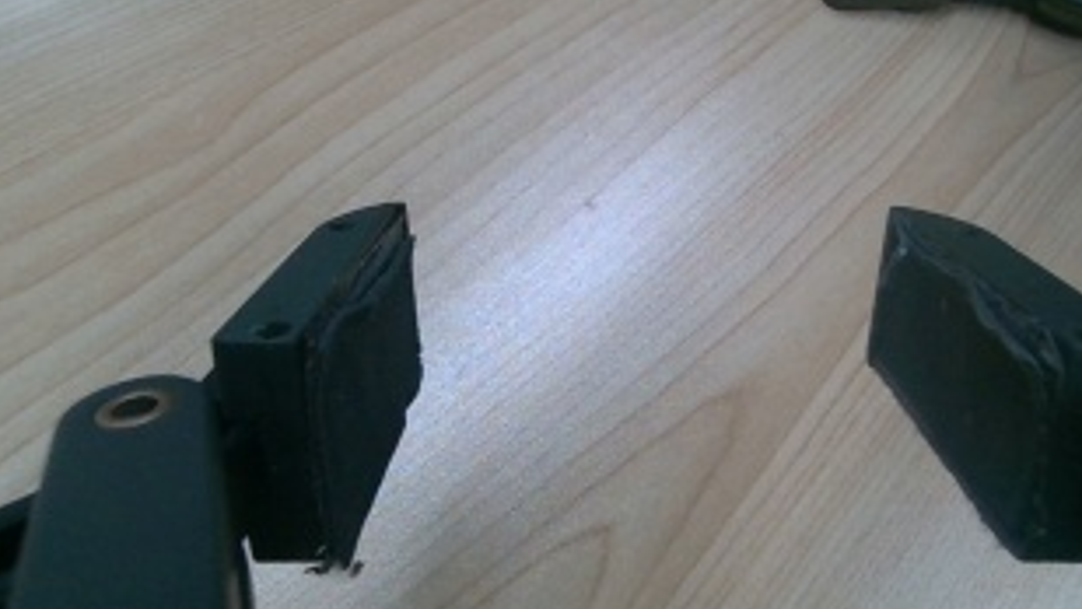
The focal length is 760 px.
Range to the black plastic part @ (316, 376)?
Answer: Approximately 8.7cm
